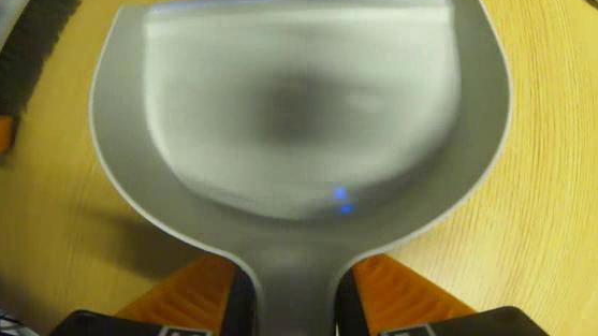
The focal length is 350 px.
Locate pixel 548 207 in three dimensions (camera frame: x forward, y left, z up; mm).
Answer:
(169, -149, -37)

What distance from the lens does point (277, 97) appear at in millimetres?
170

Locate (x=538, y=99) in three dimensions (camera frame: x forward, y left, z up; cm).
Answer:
(17.6, -15.3, 4.0)

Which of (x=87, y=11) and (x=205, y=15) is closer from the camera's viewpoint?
(x=205, y=15)

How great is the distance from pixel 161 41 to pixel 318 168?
11.7 centimetres

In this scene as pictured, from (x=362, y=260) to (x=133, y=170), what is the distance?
11.1 cm

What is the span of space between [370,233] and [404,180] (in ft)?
0.12

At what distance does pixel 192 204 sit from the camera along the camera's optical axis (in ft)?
0.52

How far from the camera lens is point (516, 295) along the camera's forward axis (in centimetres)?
16.6

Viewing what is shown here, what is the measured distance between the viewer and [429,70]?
0.16 meters

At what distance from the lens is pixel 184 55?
0.17 meters

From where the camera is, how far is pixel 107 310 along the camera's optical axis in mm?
180

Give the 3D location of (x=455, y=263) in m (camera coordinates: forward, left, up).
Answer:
(0.171, -0.085, -0.064)

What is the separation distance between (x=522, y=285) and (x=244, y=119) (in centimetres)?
19.8

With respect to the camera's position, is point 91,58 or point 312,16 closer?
point 312,16

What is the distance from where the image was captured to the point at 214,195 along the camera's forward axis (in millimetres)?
169

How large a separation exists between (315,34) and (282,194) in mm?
94

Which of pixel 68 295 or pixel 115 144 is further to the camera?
pixel 68 295

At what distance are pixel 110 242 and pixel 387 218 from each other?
0.521ft

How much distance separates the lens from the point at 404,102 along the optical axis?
0.541ft

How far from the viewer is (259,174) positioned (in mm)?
170
